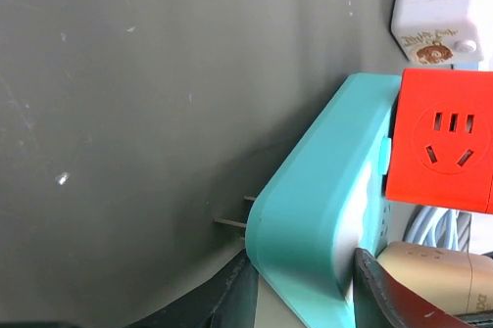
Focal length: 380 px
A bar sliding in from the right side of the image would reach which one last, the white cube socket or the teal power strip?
the teal power strip
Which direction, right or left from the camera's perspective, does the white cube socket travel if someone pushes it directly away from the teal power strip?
right
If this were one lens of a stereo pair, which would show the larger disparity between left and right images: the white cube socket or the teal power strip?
the teal power strip
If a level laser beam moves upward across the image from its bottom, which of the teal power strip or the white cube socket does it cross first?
the teal power strip
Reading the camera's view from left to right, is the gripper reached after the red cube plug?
no
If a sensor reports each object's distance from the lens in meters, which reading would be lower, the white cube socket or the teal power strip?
the teal power strip
